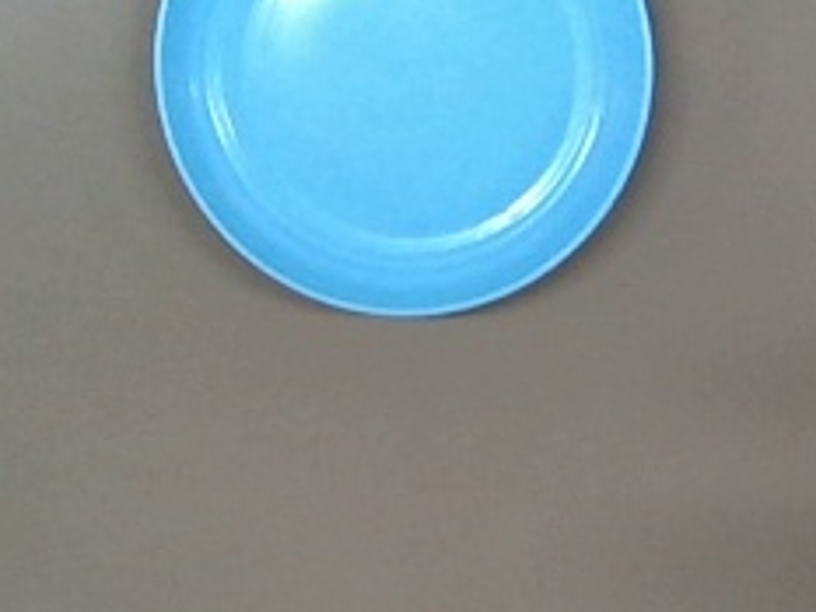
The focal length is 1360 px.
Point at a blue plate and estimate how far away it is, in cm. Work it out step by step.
Location: (404, 15)
Edges: (155, 64), (653, 64)
Apparent size = 653 − 155 = 498 px
Physical size ≈ 20.2 cm
Depth = focal length × physical size / apparent size = 1360 × 20.2 / 498 = 55.2 cm
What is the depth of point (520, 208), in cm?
57.1
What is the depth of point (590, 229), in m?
0.558
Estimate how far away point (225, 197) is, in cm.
56.5
